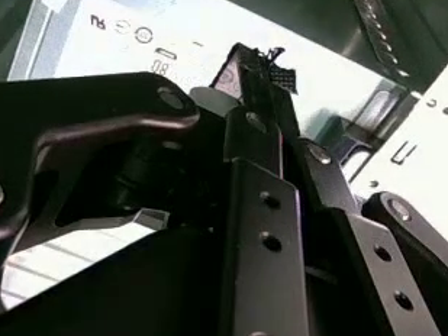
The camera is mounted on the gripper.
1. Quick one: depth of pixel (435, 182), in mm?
441 mm
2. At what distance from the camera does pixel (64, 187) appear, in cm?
9.9 cm
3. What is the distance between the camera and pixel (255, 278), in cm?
7.5 cm
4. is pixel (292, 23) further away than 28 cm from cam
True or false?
false
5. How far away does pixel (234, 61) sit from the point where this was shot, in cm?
15.7 cm
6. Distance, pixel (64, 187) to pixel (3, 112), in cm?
1.8 cm
